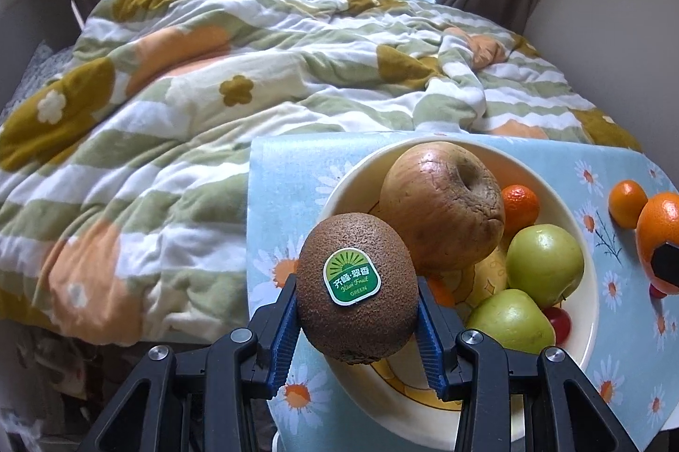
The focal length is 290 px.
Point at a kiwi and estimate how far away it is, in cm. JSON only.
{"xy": [368, 330], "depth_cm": 9.0}
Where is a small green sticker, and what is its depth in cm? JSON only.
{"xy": [350, 276], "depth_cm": 9.6}
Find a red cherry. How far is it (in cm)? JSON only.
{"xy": [561, 322], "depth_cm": 13.5}
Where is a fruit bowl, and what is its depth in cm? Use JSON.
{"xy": [389, 389], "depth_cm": 12.9}
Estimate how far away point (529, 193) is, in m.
0.178
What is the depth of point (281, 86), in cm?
50.3
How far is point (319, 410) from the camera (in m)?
0.128
